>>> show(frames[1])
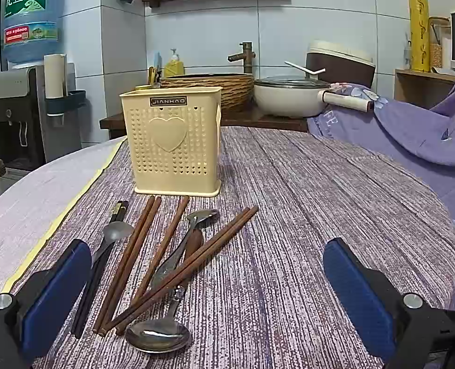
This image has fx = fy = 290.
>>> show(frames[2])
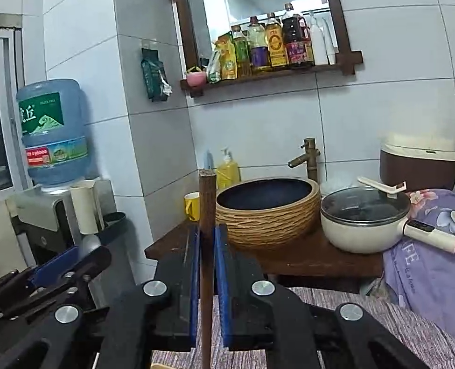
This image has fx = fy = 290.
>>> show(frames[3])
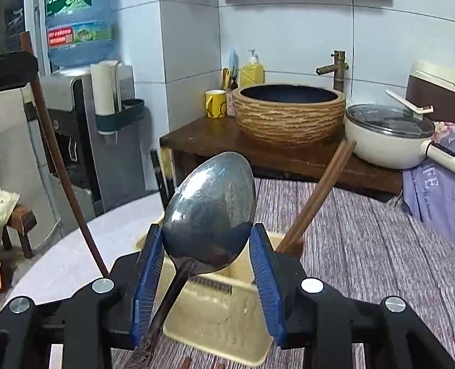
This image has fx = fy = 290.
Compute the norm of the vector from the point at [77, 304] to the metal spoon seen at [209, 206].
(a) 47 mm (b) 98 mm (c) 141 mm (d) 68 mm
d
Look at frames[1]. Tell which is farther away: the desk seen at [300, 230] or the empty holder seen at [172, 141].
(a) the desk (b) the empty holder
b
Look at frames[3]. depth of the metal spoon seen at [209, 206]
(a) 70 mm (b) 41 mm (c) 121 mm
c
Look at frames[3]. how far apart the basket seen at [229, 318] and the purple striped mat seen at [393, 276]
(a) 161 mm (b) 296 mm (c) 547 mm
b
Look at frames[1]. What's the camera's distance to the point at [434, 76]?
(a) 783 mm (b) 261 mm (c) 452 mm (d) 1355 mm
a
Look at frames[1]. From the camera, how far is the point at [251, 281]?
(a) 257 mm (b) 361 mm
a
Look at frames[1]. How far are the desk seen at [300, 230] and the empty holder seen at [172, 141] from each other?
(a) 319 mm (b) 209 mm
b
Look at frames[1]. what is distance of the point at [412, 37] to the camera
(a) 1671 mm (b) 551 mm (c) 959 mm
c
